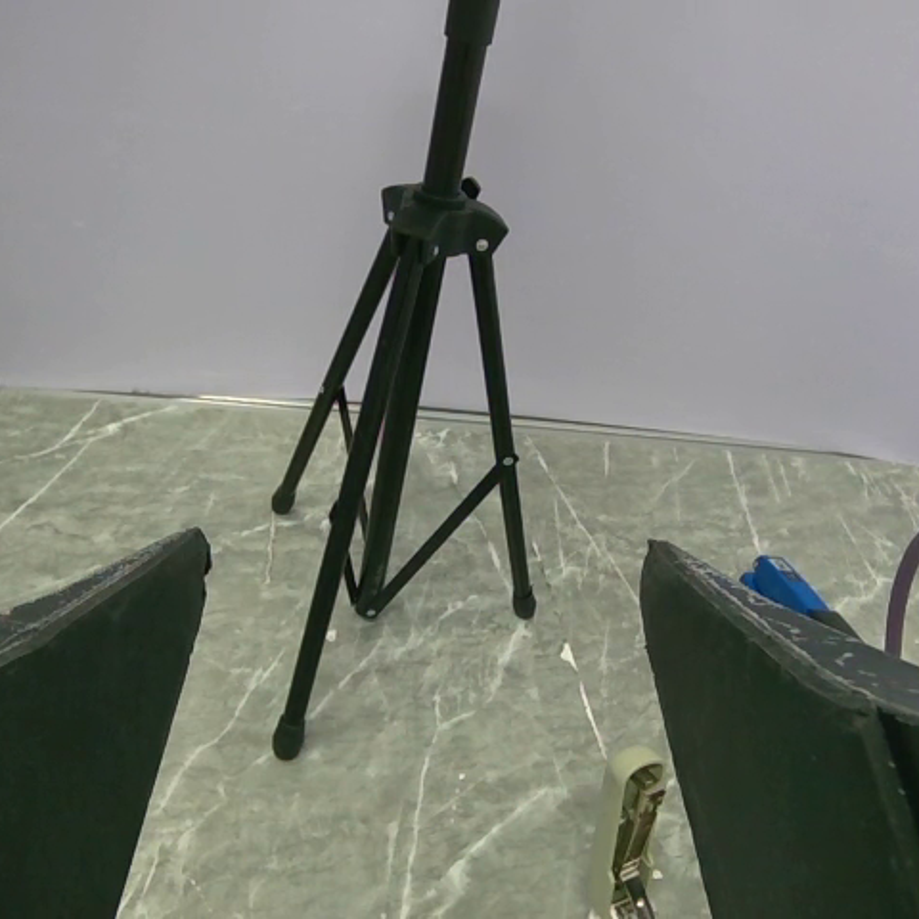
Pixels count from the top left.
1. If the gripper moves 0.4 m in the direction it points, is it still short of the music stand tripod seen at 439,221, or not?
Nope.
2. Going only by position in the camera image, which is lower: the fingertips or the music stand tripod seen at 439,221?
The fingertips.
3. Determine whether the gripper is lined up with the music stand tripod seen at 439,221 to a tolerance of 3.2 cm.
Nope.
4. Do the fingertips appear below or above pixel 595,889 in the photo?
Above.
